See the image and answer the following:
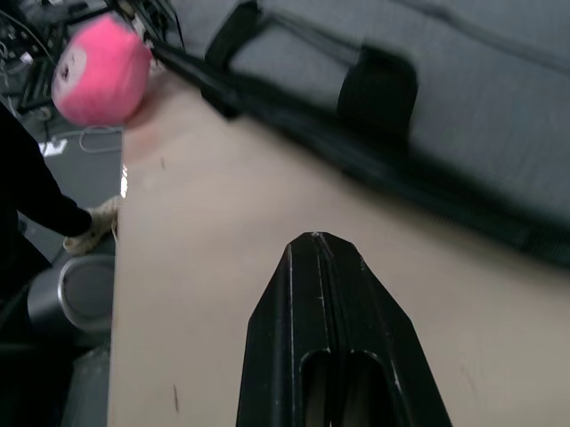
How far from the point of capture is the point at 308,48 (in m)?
0.218

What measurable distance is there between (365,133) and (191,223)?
4.16 inches

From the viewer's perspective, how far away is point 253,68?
229mm

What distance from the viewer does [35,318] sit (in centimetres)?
35.3

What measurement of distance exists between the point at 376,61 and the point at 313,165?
6.3cm

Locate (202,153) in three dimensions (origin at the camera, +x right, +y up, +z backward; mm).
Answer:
(-54, 38, -230)

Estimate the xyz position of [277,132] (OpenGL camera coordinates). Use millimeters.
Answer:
(-4, 51, -225)

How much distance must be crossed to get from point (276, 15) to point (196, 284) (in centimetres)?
18.9

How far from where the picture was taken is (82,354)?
406 mm

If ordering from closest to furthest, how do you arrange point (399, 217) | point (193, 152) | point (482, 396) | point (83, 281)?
point (482, 396) < point (399, 217) < point (193, 152) < point (83, 281)

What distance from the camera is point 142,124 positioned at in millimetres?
262

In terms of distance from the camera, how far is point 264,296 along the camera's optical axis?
71 mm

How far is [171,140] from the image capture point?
24.4cm

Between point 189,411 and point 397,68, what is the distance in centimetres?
18.0

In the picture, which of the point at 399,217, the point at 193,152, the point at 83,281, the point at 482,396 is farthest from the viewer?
the point at 83,281

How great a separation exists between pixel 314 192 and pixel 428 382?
0.464 ft

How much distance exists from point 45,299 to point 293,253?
38.3 centimetres

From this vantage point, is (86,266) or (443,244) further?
(86,266)

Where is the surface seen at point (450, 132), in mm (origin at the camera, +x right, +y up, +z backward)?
(77, 37, -162)

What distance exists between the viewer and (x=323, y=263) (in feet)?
0.247

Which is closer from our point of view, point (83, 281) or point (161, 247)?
point (161, 247)

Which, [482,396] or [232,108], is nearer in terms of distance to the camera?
[482,396]

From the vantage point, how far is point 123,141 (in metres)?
0.254
